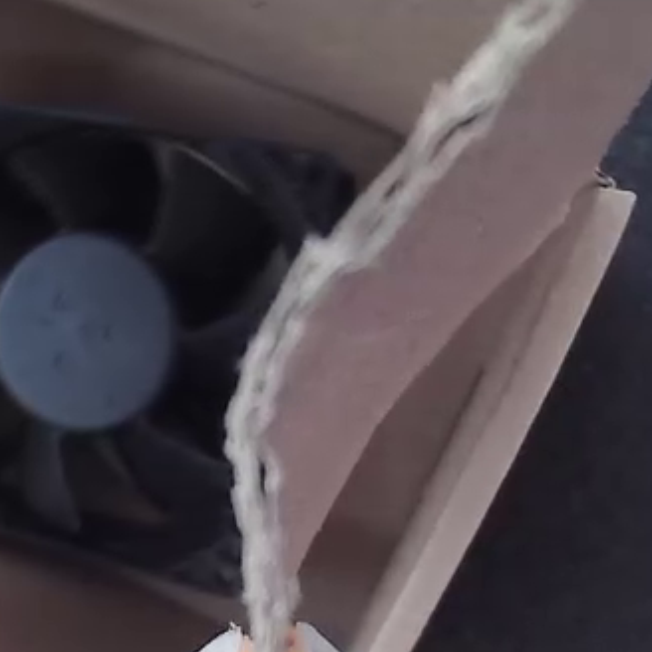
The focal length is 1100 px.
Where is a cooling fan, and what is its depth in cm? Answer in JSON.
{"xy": [92, 269], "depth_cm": 22.2}
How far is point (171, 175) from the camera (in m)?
0.22
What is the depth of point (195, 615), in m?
0.26
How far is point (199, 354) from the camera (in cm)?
22.7
